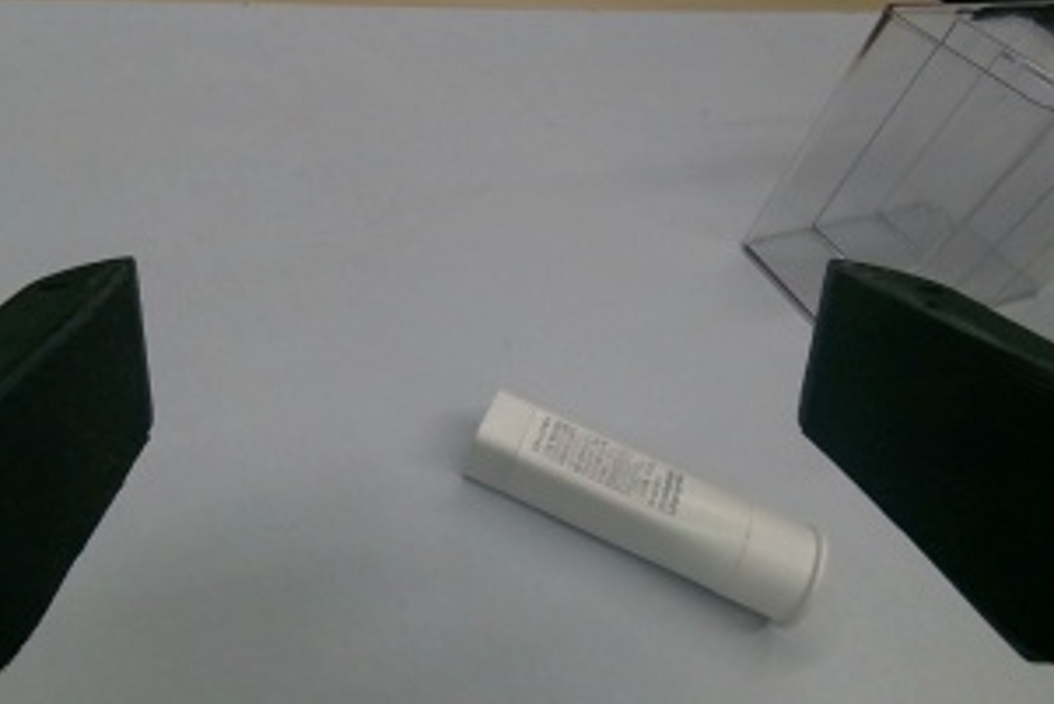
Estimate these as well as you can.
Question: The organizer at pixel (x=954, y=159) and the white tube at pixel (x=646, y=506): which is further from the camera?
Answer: the organizer

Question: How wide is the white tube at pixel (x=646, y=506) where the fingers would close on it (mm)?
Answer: 25 millimetres

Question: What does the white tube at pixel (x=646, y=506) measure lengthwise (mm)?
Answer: 91 millimetres

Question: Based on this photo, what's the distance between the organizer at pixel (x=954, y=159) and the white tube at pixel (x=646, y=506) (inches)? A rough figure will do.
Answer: 6 inches

